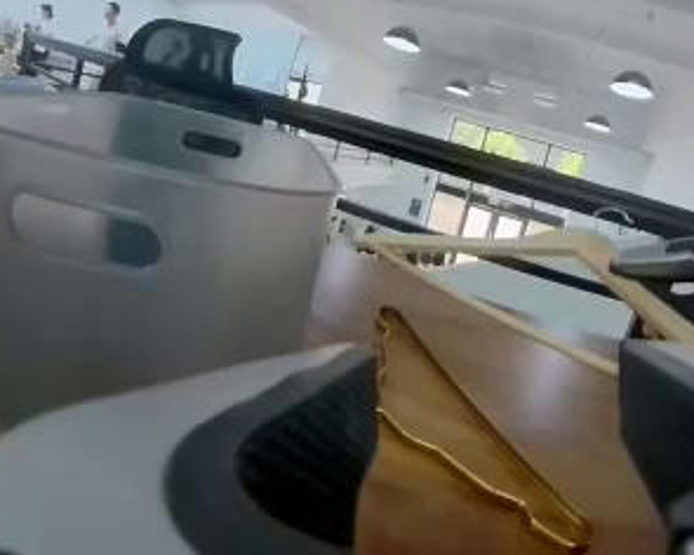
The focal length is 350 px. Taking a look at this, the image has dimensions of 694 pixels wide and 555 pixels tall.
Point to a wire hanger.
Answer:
[558,527]

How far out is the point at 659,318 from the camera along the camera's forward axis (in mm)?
215

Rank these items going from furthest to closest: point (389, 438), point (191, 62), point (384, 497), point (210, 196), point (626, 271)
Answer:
point (191, 62)
point (389, 438)
point (384, 497)
point (626, 271)
point (210, 196)

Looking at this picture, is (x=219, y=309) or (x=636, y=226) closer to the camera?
(x=219, y=309)

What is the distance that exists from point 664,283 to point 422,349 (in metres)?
0.335

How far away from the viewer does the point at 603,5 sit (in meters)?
2.723

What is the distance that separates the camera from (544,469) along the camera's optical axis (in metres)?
0.319

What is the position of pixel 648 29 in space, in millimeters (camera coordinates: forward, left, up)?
(2644, -3677, 3111)

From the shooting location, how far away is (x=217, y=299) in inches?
8.01

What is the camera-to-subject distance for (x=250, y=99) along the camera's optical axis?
2.933ft

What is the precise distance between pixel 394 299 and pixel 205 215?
0.488 meters

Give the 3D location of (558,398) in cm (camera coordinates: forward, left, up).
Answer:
(41.8, -25.8, -17.5)

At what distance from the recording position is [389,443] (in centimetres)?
35.2

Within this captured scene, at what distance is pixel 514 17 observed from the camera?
3810mm

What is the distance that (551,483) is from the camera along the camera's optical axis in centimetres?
30.2

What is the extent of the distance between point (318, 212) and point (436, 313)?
17.55 inches

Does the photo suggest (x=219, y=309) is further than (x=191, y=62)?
No

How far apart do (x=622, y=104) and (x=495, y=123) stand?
2.348m
